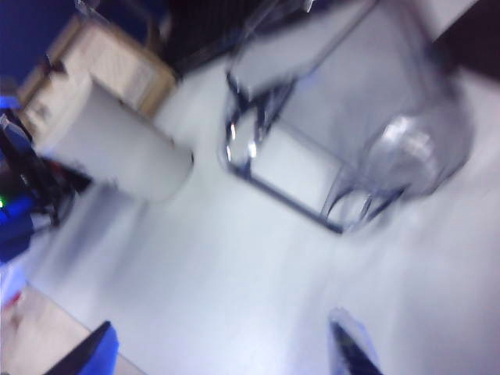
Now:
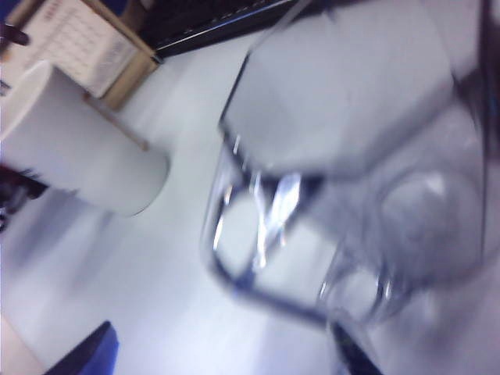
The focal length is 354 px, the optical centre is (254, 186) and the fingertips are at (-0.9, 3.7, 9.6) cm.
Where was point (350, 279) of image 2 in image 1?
[346, 199]
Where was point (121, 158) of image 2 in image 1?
[153, 152]
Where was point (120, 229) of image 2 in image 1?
[155, 216]
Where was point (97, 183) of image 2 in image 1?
[134, 172]
